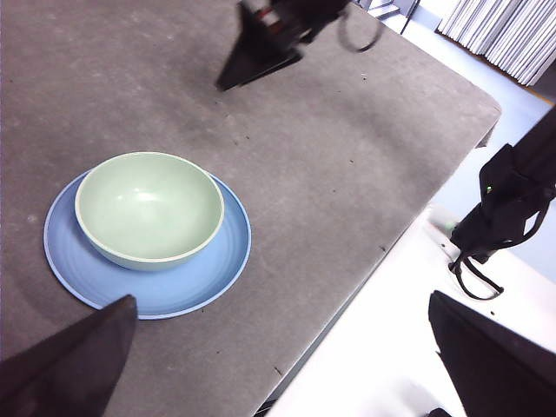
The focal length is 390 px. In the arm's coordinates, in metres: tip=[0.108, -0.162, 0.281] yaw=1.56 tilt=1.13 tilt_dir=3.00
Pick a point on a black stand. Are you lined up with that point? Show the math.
Black stand: at (503, 208)
Spot straight below the gripper: below the image
Offset right in the image ≈ 0.318 m
Offset up in the image ≈ 0.264 m
Image right, in the arm's axes = (cos(yaw), sin(yaw)) = (cos(1.56), sin(1.56)) = (0.011, 1.000)
Image up, in the arm's axes = (-sin(yaw), cos(yaw)) = (-1.000, 0.011)
Move = offset right * image right + offset up * image up = 0.318 * (0.011, 1.000) + 0.264 * (-1.000, 0.011) = (-0.261, 0.321) m
Goal = tip + move = (0.108, -0.162) + (-0.261, 0.321) = (-0.153, 0.159) m
Length of the move = sqrt((-0.261)^2 + 0.321^2) = 0.414 m
Lined up (within 0.02 m)? 0.414 >= 0.02, so no
